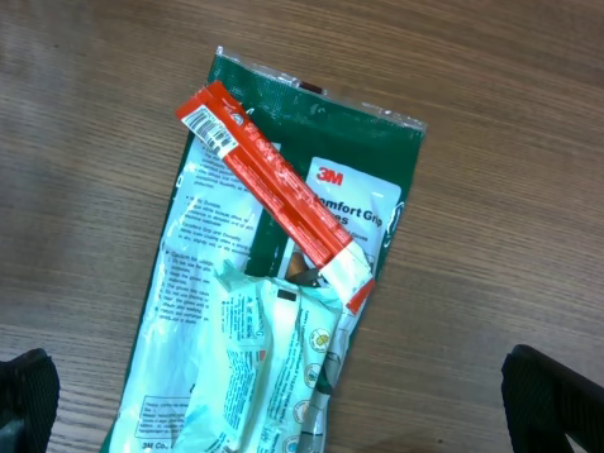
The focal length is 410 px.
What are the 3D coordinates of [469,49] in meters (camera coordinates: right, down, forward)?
(0.112, -0.119, 0.278)

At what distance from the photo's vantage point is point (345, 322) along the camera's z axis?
241 millimetres

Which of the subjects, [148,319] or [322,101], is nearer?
[148,319]

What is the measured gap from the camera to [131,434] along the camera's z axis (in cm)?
21.7

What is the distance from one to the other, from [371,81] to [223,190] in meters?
0.12

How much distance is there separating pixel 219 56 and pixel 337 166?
0.316 feet

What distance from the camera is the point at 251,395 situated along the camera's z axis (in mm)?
207

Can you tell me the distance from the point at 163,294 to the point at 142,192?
63 millimetres

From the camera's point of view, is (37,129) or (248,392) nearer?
(248,392)

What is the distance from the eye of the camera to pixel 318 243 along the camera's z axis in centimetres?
23.1

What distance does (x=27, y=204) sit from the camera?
0.23 meters

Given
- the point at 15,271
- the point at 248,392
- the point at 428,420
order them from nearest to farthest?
the point at 248,392
the point at 15,271
the point at 428,420

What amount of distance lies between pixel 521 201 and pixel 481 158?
0.04m

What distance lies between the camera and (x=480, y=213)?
0.909ft

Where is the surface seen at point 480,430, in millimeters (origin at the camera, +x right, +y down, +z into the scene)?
(118, 136, 274)

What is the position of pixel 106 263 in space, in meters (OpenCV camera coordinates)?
(-0.116, 0.022, 0.241)

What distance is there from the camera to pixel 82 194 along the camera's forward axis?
0.24 meters

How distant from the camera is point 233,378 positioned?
208 millimetres

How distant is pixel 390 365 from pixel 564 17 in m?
0.27

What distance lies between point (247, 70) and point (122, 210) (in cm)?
11.4

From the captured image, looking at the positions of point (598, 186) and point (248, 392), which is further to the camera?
point (598, 186)

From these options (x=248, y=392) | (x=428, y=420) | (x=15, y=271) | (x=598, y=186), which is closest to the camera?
(x=248, y=392)

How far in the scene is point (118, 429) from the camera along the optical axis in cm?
21.8
